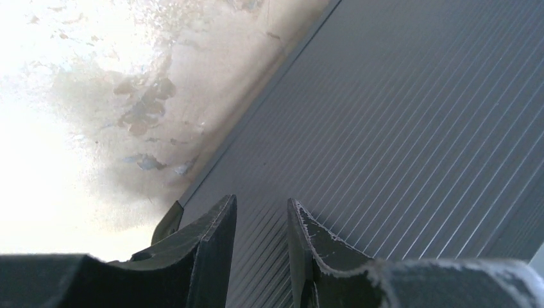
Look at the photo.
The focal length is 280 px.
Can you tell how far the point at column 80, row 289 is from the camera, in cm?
Around 3.6 cm.

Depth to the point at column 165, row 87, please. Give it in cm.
Around 24.2 cm.

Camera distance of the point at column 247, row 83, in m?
Around 0.288 m.

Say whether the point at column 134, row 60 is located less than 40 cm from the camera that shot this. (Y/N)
Y.

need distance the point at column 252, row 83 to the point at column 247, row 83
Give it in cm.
Around 0.6 cm.

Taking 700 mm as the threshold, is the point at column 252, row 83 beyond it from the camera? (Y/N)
N.

